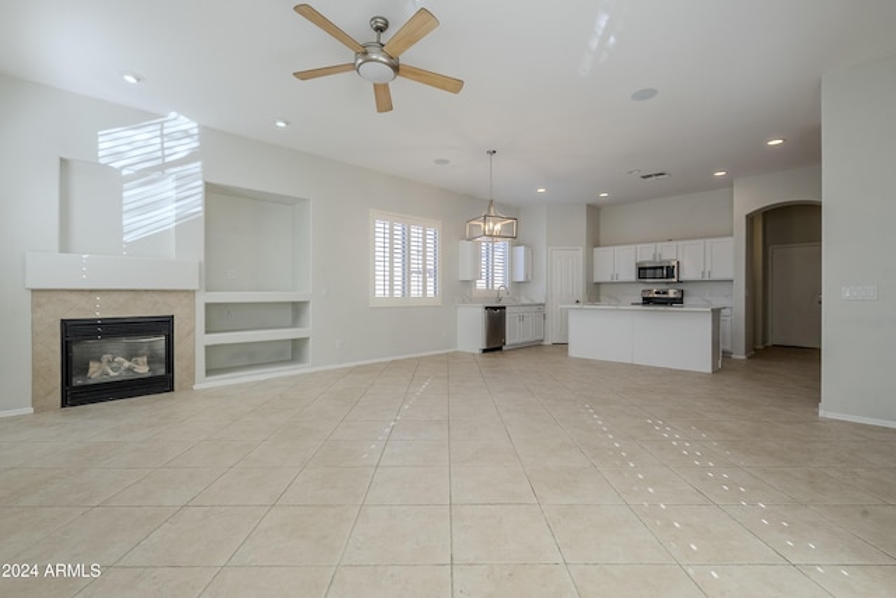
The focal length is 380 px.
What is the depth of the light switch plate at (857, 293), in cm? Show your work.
Edge pixels: (841, 293), (877, 293)
Real size ~ 32.8 cm
Apparent size = 877 - 841 = 36 px
Distance from the camera = focal length * real size / apparent size = 380 * 32.8 / 36 = 346.2 cm
